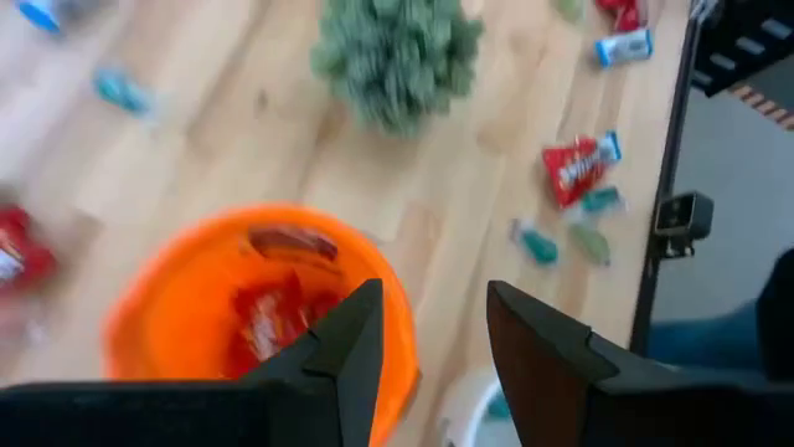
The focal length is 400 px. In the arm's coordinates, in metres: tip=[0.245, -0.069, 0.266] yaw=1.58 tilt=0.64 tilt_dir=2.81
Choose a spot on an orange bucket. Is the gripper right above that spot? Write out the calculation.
Orange bucket: pixel (163, 312)
Where the gripper would land: (341, 321)
Error right in the picture: about -0.117 m
Error up in the picture: about 0.002 m
Picture right, in the arm's axes = (cos(yaw), sin(yaw)) = (cos(1.58), sin(1.58)) = (-0.009, 1.000)
Picture up, in the arm's axes = (-sin(yaw), cos(yaw)) = (-1.000, -0.009)
Move = error right * picture right + error up * picture up = -0.117 * (-0.009, 1.000) + 0.002 * (-1.000, -0.009) = (-0.001, -0.117) m
Goal = tip + move = (0.245, -0.069) + (-0.001, -0.117) = (0.244, -0.186) m
Distance to move = sqrt((-0.001)^2 + (-0.117)^2) = 0.117 m
Lined up (within 0.02 m)? 0.117 >= 0.02, so no
